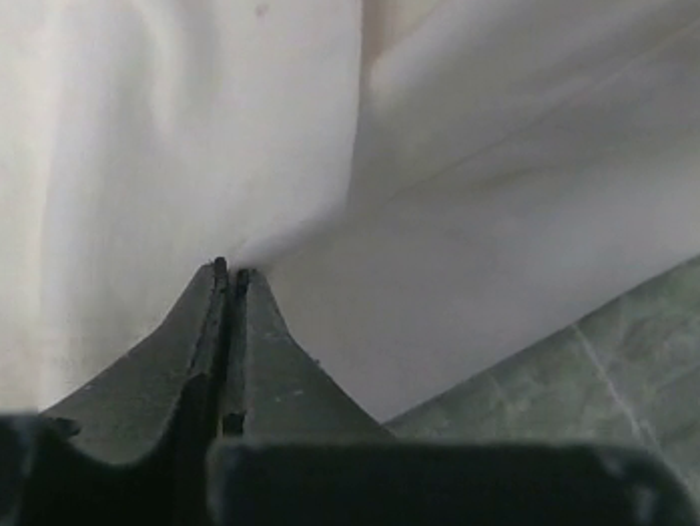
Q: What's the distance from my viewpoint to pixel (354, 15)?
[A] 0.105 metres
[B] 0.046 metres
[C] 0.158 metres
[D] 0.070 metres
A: [C]
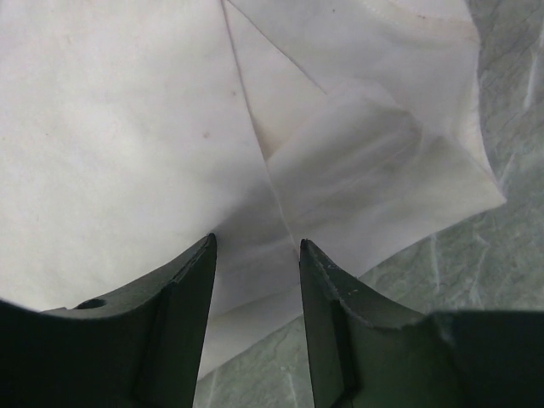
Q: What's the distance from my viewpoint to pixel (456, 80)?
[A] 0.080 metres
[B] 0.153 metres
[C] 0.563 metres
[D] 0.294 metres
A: [B]
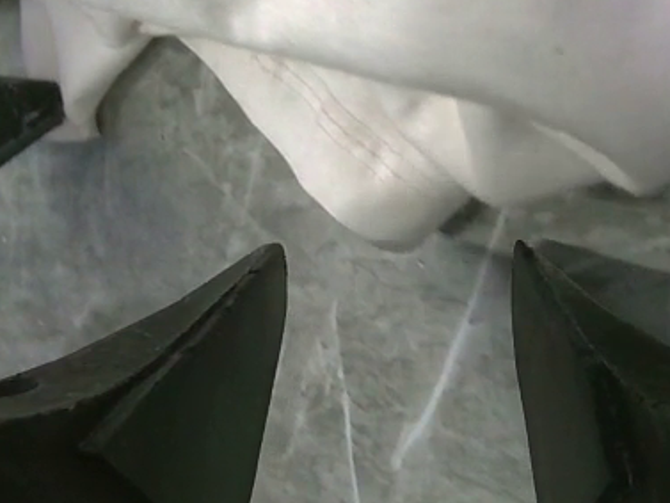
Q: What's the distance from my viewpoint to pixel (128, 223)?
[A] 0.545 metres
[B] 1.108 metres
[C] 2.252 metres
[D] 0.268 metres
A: [D]
